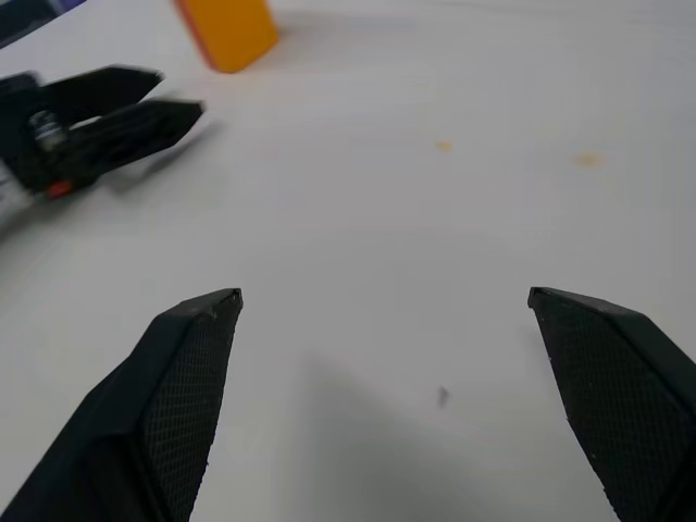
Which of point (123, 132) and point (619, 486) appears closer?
point (619, 486)

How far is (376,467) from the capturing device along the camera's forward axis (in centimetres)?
11.9

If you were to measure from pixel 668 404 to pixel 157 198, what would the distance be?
25.0 centimetres

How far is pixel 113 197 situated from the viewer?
259 millimetres

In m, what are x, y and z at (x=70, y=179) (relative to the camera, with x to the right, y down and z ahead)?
(-0.159, -0.047, 0.247)

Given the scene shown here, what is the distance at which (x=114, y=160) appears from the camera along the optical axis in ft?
0.812

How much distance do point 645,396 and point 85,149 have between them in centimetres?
26.6

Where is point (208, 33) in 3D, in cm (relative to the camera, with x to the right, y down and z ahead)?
(-9.0, -15.2, 28.4)

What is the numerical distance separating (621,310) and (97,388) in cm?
9.0

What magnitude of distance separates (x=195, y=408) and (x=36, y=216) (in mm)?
261

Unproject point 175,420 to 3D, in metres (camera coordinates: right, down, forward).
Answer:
(-0.026, 0.025, 0.066)

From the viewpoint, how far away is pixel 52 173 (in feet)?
0.786

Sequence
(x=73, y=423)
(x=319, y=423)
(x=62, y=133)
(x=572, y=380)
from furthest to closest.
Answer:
(x=62, y=133)
(x=319, y=423)
(x=572, y=380)
(x=73, y=423)

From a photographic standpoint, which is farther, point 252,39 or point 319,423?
point 252,39

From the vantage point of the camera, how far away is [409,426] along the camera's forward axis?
0.128 m

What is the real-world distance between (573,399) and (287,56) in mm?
299

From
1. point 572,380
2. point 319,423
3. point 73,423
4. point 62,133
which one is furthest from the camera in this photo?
point 62,133

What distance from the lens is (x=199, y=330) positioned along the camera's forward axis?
0.076 m

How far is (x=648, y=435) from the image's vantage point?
0.064m

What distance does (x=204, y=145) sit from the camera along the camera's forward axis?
0.878 feet

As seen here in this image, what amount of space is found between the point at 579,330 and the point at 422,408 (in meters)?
0.062

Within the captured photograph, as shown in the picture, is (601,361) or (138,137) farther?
(138,137)

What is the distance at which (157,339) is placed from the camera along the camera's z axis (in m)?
0.070
